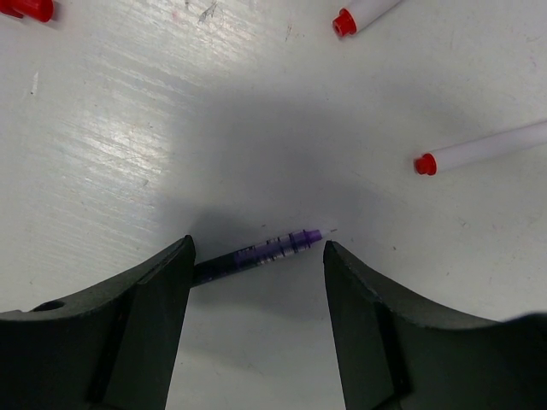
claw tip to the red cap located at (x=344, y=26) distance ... 0.094 metres
